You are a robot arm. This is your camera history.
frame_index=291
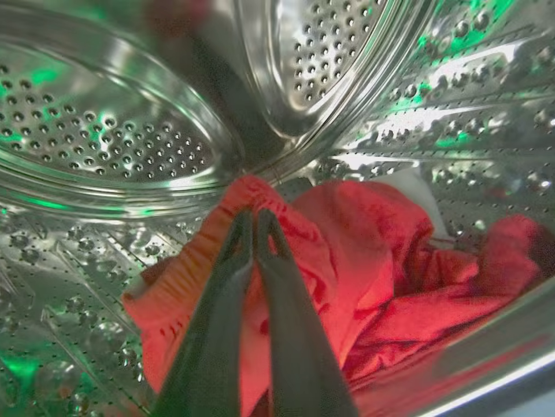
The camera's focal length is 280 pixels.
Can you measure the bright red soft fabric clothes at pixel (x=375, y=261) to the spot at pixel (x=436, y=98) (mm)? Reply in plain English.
The segment joining the bright red soft fabric clothes at pixel (x=375, y=261) and the spot at pixel (x=436, y=98) has a length of 234 millimeters.
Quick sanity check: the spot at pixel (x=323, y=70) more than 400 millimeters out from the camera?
No
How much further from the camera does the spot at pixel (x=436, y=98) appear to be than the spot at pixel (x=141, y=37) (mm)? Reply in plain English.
The camera's distance to the spot at pixel (x=436, y=98) is greater than its distance to the spot at pixel (x=141, y=37) by 69 millimeters.
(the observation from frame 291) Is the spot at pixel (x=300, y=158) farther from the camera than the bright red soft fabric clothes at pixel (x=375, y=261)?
Yes
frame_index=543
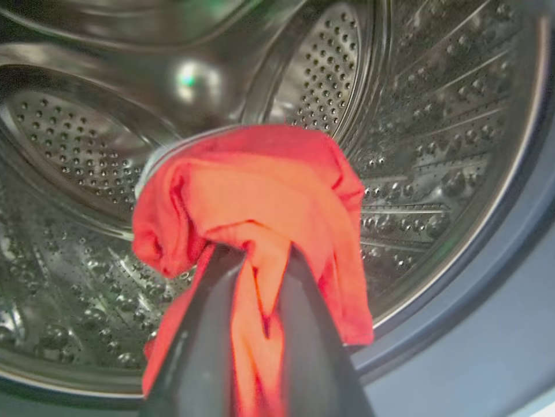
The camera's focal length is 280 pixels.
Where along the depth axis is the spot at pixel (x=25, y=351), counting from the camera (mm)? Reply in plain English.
The range from the camera to the spot at pixel (x=25, y=351) is 154 millimeters.
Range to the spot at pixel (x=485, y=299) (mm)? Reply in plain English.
The camera sees the spot at pixel (x=485, y=299) at a depth of 189 millimeters.
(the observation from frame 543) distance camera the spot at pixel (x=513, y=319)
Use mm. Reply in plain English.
The range from the camera to the spot at pixel (x=513, y=319) is 171 millimeters.
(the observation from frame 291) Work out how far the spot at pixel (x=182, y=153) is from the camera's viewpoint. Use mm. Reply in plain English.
The distance between the camera and the spot at pixel (x=182, y=153) comes out to 353 millimeters.
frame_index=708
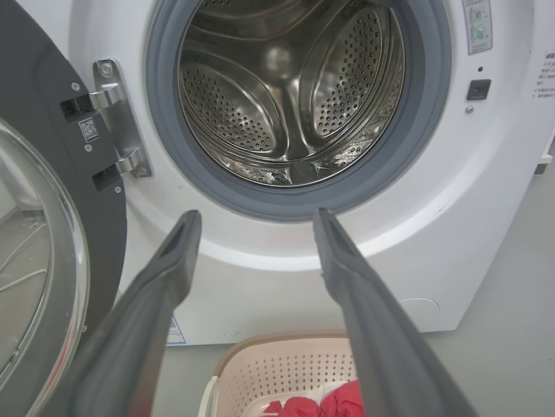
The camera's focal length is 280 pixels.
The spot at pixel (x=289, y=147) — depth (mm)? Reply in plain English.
The range from the camera to the spot at pixel (x=289, y=147) is 771 millimeters.
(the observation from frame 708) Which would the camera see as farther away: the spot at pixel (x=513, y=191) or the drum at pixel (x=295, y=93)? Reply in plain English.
In terms of distance to the camera, between the spot at pixel (x=513, y=191) and the drum at pixel (x=295, y=93) the larger belongs to the drum at pixel (x=295, y=93).
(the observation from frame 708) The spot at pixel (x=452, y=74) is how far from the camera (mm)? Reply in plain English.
Measured from the camera, the spot at pixel (x=452, y=74) is 320 millimeters away.
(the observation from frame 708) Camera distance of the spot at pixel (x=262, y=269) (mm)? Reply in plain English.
The spot at pixel (x=262, y=269) has a depth from the camera of 452 millimeters.
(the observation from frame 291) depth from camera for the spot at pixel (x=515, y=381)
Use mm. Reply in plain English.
Seen from the camera, the spot at pixel (x=515, y=381) lies at a depth of 131 millimeters.
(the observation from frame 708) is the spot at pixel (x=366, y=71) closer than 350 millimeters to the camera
No
